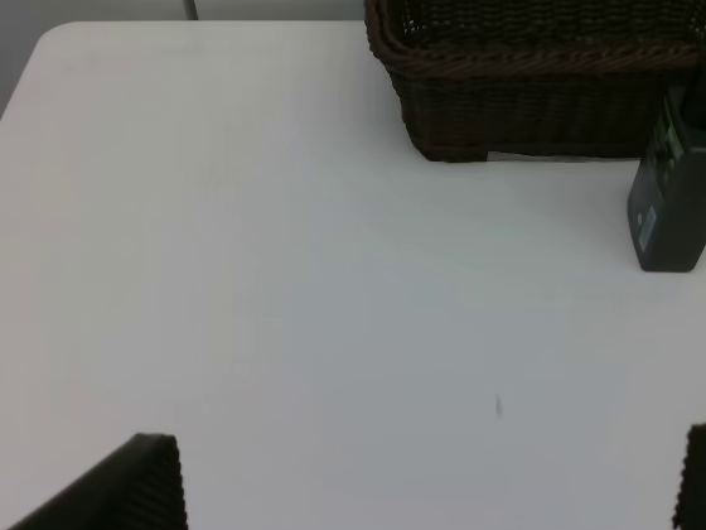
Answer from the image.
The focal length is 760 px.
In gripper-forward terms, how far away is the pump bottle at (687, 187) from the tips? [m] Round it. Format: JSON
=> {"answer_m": 0.30}
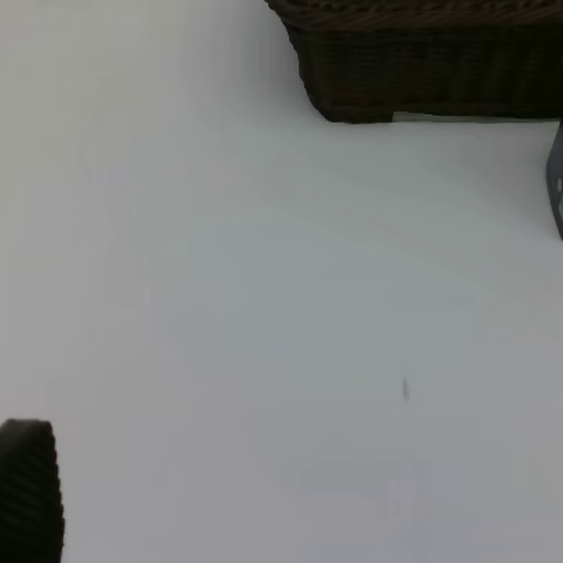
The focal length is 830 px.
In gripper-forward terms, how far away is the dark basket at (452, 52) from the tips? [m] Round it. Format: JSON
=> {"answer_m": 0.38}
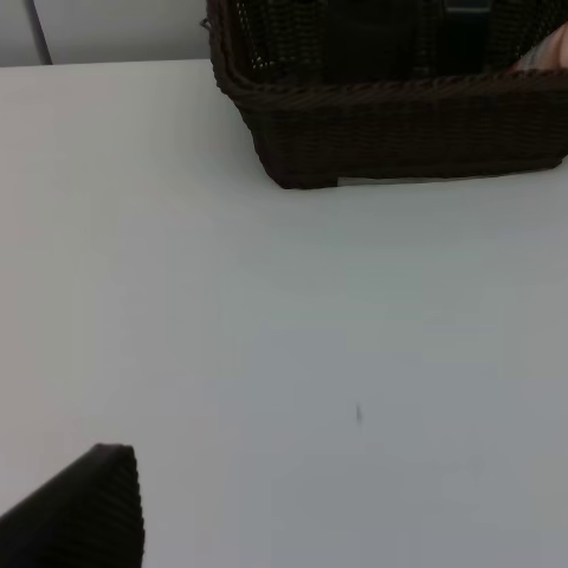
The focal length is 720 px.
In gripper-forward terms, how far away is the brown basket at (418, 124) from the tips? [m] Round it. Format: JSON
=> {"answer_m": 0.39}
